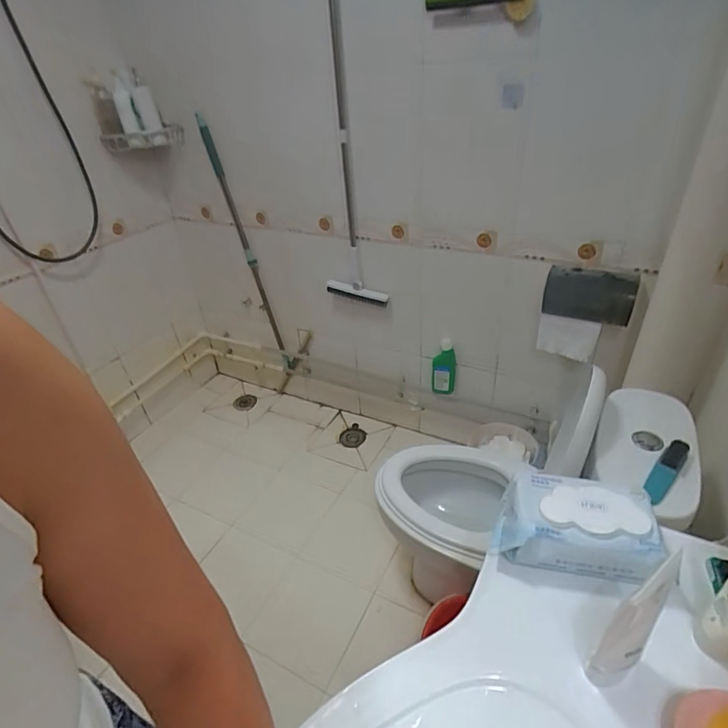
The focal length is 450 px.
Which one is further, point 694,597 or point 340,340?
point 340,340

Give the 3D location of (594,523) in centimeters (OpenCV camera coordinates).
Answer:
(27.4, 18.9, 53.0)

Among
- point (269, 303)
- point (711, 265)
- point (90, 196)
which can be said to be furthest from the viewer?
point (269, 303)

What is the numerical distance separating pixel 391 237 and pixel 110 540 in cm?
150.8

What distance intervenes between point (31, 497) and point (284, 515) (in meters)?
1.74

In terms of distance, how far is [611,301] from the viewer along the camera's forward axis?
129.8cm

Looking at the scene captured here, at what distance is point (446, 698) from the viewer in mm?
468

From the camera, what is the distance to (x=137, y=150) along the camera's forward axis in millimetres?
1819

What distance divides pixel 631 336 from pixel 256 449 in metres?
1.64

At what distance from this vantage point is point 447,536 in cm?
114.2

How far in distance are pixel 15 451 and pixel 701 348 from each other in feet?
5.09

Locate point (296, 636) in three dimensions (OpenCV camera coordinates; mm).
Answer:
(-220, 885, 1454)

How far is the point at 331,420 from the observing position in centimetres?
223.7

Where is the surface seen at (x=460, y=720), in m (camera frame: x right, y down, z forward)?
(0.099, 0.363, 0.456)

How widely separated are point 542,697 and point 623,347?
1121 millimetres

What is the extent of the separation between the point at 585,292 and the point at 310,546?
1.29 metres

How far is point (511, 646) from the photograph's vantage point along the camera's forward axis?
0.50 metres

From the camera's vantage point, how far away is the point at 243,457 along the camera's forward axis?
83.95 inches

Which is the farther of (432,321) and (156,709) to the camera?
(432,321)

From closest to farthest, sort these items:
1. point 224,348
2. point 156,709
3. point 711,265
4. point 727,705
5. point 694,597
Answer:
1. point 156,709
2. point 727,705
3. point 694,597
4. point 711,265
5. point 224,348

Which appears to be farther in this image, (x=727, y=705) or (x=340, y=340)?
(x=340, y=340)

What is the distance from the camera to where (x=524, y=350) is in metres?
1.60

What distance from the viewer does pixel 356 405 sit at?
7.261 ft
